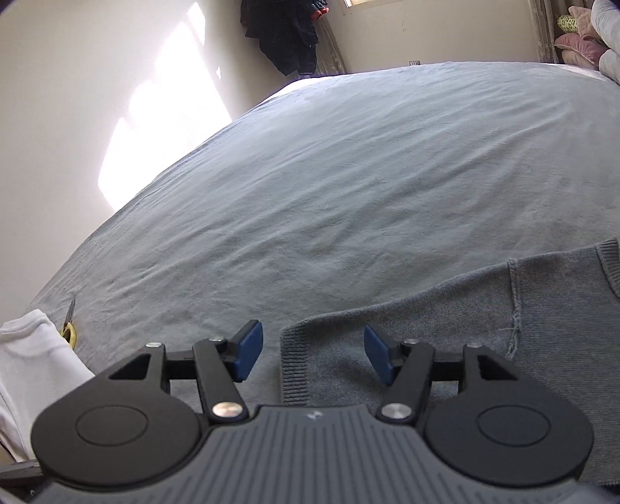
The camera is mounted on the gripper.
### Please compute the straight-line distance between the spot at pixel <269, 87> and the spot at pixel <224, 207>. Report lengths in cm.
191.8 cm

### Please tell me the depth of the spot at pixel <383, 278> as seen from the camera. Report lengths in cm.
23.7 cm

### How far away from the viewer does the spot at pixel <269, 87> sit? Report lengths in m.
1.926 m

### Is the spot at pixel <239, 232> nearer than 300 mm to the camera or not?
nope

